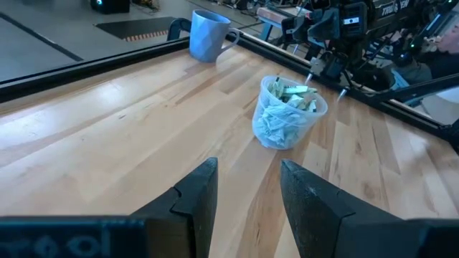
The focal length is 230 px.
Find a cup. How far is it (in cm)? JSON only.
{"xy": [211, 29], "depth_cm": 51.4}
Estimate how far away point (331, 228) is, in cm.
6.3
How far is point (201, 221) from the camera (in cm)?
7.1
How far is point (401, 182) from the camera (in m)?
0.39
